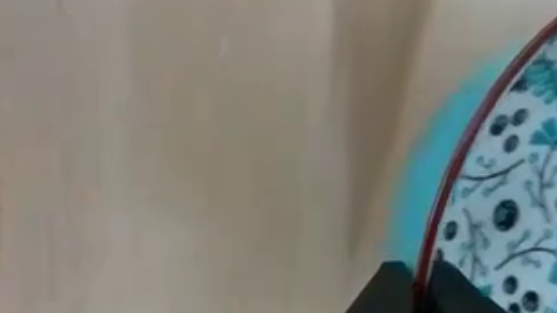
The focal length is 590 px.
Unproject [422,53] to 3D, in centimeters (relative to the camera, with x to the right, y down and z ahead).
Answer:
(4.0, -2.9, 16.1)

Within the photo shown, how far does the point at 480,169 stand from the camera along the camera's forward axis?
0.144 metres

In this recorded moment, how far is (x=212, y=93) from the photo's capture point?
0.508 feet

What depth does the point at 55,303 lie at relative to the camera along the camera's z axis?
160mm

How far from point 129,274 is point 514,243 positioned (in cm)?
10.4

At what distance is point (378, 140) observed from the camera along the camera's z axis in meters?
0.165

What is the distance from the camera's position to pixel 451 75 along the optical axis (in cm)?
16.4

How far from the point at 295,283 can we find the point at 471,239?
0.175 ft

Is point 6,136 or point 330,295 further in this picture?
point 330,295

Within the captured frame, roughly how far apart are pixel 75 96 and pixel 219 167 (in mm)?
38

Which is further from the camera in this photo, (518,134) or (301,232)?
(301,232)

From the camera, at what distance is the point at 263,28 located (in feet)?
0.504

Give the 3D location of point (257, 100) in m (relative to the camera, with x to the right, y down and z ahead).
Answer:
(-0.005, -0.014, 0.157)

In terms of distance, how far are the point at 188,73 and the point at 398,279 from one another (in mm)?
83

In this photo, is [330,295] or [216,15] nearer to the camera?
[216,15]

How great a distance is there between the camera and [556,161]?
0.151 meters

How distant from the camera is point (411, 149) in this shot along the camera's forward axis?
166 mm

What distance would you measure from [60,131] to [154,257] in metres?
0.040

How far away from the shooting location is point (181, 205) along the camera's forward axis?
15.9 cm

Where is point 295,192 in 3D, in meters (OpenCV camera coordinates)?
(0.005, 0.010, 0.164)
